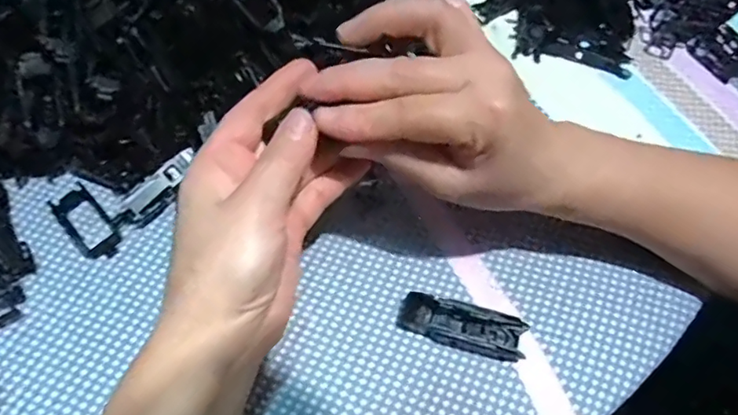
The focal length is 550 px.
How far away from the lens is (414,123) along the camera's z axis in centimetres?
23.4

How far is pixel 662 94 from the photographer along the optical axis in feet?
1.311

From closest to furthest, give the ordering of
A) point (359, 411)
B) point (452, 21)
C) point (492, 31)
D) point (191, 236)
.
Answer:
point (191, 236), point (452, 21), point (359, 411), point (492, 31)

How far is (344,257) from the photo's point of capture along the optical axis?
0.327 m

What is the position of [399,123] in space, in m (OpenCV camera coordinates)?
(0.013, -0.036, 0.235)

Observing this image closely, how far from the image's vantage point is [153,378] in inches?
7.83

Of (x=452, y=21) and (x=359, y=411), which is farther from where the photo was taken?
(x=359, y=411)

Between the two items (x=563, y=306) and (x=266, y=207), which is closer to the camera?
(x=266, y=207)

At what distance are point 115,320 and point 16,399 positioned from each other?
57 mm

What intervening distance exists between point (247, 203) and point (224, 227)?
0.013m

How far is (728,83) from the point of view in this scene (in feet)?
1.354

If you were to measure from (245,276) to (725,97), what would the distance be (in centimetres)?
38.1

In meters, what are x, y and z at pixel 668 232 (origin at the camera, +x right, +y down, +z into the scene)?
(0.157, 0.013, 0.290)

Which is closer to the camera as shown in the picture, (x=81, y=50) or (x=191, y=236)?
(x=191, y=236)

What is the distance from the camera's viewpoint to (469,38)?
24.9 centimetres

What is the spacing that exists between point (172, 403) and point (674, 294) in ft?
0.912

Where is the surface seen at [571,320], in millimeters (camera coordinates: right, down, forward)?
(114, 63, 312)

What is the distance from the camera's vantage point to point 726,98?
1.333ft

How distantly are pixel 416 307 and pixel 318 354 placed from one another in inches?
2.35

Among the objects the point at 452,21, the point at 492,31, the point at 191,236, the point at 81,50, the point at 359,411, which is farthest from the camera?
the point at 492,31

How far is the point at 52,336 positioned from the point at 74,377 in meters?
0.027

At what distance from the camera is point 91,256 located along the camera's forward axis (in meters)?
0.320

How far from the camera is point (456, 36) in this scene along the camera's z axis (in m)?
0.245
